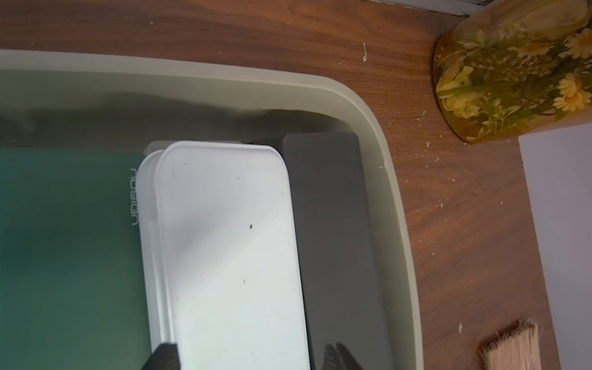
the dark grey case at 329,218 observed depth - 20.2 cm
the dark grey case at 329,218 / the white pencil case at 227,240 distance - 7.7 cm
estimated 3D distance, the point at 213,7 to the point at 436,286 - 35.7 cm
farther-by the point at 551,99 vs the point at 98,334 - 20.4 cm
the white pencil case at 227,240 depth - 15.3 cm
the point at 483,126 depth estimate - 37.7 cm
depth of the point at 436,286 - 35.9 cm
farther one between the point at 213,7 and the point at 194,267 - the point at 213,7
